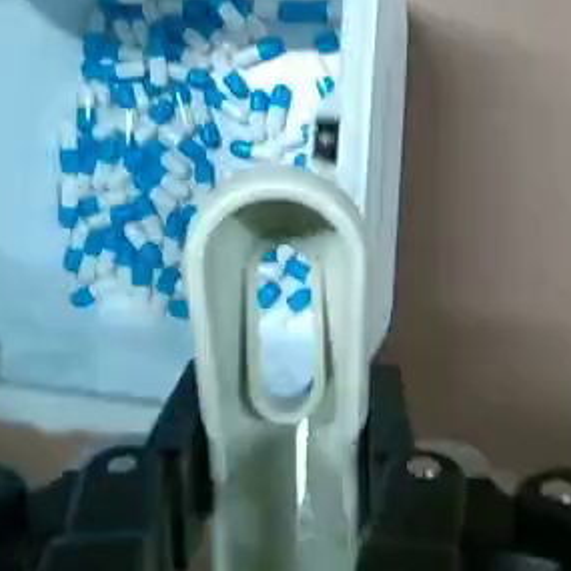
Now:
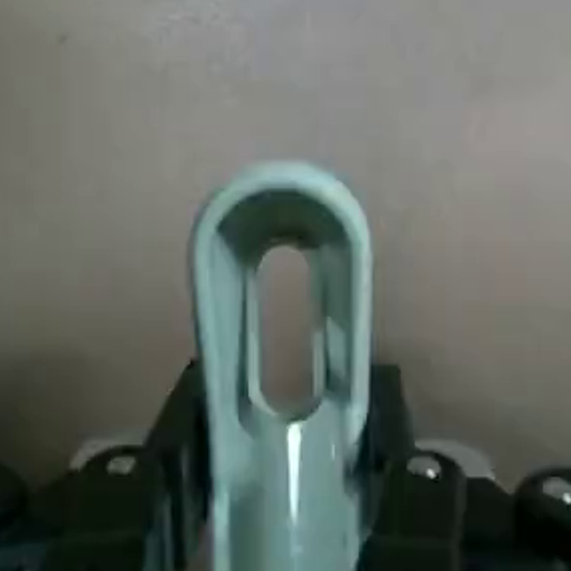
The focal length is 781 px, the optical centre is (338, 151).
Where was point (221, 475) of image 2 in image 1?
moved
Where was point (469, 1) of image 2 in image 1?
out of view
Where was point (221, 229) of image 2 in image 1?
moved
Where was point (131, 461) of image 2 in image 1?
on the gripper
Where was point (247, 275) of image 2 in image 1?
moved
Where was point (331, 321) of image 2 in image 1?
moved
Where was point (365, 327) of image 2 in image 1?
moved
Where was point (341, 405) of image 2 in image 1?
moved
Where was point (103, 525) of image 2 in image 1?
on the gripper
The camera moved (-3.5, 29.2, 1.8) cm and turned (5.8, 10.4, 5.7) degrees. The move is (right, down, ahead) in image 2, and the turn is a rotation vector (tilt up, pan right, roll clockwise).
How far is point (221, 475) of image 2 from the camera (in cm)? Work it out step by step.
In image 1: it moved, so can't triangulate
Depth by eye ≈ 13.1 cm
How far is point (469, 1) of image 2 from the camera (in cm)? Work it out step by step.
In image 1: out of view, so can't triangulate
Depth by eye ≈ 24.7 cm
